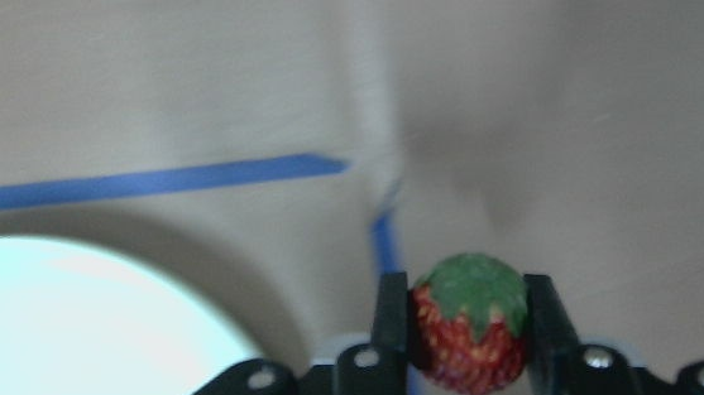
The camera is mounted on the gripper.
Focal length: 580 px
Check whether the width of the red strawberry is under 1.3 cm.
no
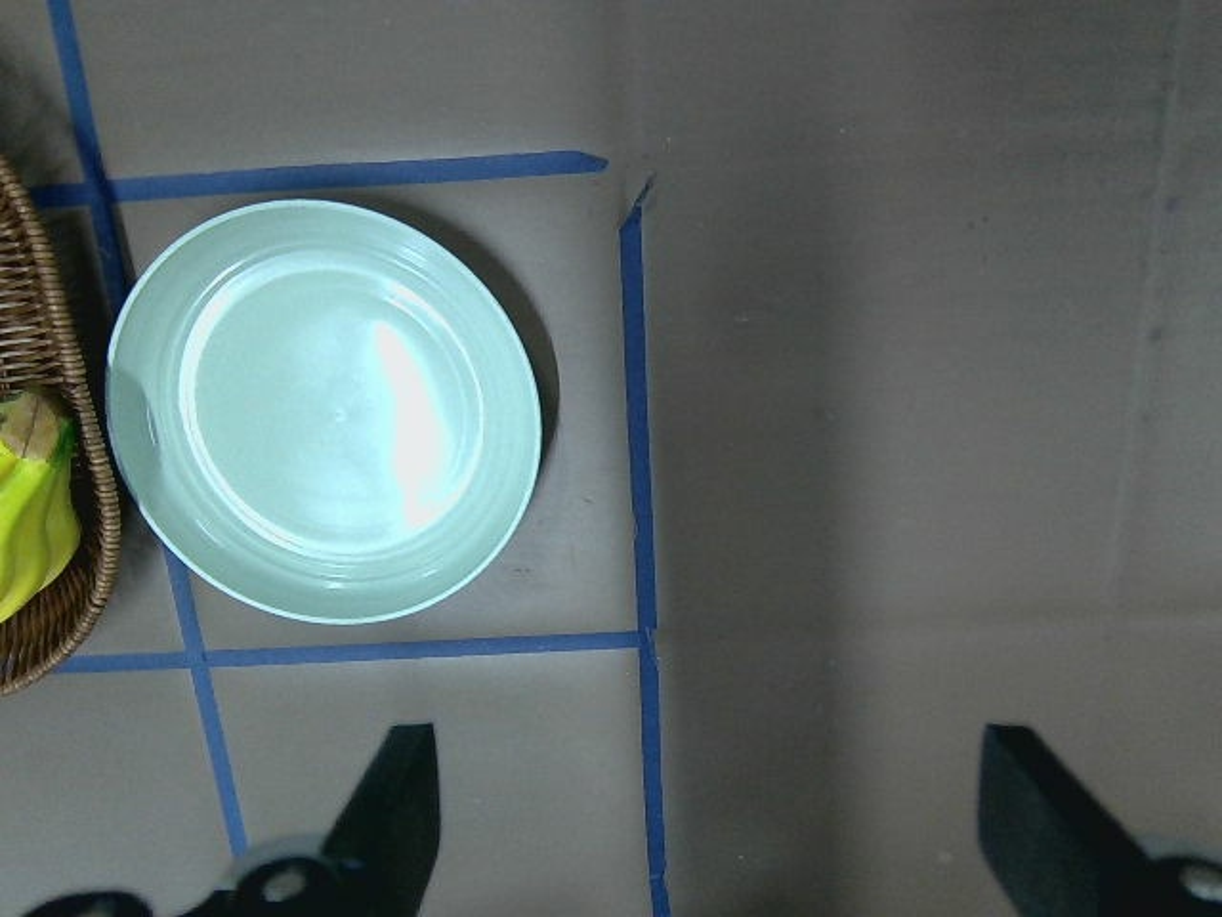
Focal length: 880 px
Check whether the width of the plate is under 10 cm.
no
